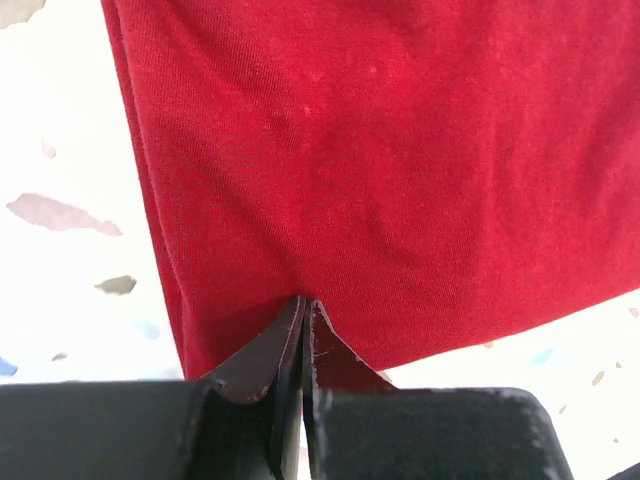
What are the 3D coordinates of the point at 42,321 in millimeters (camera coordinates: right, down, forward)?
(-90, 25, 123)

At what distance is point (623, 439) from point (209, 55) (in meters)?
0.354

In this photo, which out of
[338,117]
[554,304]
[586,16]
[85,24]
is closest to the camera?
[85,24]

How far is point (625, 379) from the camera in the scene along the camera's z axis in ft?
0.849

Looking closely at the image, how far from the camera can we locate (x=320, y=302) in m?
0.140

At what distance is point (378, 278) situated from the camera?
158mm

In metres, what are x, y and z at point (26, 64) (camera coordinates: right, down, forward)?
(-0.083, -0.049, 0.107)

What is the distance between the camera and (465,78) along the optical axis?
0.487 feet

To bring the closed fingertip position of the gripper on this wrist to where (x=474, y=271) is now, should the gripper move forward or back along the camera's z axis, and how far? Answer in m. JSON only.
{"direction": "forward", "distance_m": 0.024}

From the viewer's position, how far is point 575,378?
0.237m

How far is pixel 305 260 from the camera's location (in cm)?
14.6

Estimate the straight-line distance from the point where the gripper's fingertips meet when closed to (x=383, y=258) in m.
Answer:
0.037

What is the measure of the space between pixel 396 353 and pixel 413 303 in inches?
0.94

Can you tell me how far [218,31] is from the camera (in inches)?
4.58

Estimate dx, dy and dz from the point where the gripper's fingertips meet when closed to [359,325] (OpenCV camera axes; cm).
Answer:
(2.2, 0.9, 1.2)

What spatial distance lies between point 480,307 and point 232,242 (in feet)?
0.385

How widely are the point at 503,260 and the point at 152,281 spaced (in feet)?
0.487

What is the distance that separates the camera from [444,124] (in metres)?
0.151

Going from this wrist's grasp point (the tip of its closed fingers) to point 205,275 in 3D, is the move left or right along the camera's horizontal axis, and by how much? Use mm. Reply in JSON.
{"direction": "left", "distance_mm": 33}

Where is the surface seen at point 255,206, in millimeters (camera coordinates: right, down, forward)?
(-24, -13, 133)

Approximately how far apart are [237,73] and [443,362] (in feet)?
0.518

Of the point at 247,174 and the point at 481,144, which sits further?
the point at 481,144

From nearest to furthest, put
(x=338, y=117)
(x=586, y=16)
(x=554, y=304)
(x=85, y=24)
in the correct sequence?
(x=85, y=24) < (x=338, y=117) < (x=586, y=16) < (x=554, y=304)

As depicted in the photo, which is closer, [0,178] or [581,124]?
[0,178]

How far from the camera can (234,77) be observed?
123 mm

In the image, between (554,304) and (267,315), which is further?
(554,304)

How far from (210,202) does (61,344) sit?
0.067 m
